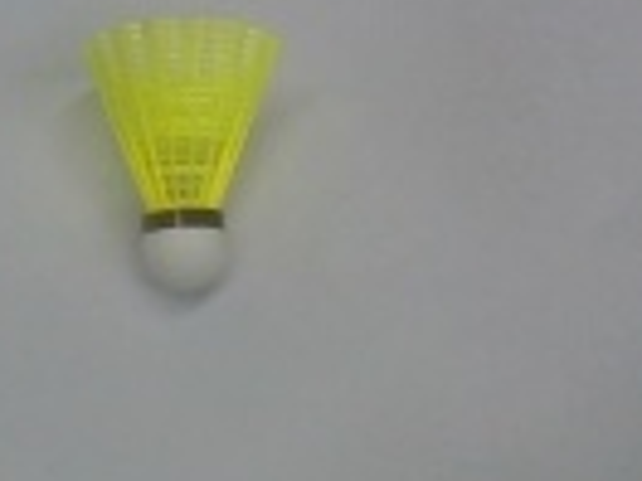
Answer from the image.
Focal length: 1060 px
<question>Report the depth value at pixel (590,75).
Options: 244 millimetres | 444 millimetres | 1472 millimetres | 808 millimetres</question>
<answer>444 millimetres</answer>
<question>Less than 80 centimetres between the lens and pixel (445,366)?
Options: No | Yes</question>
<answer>Yes</answer>
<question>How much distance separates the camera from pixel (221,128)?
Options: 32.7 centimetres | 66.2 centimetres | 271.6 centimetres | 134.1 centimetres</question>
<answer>32.7 centimetres</answer>
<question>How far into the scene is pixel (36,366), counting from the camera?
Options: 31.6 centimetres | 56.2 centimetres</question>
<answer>31.6 centimetres</answer>
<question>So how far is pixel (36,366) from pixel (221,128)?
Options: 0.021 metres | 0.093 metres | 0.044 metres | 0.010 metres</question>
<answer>0.093 metres</answer>
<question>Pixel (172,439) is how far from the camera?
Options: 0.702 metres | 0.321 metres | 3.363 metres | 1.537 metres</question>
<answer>0.321 metres</answer>
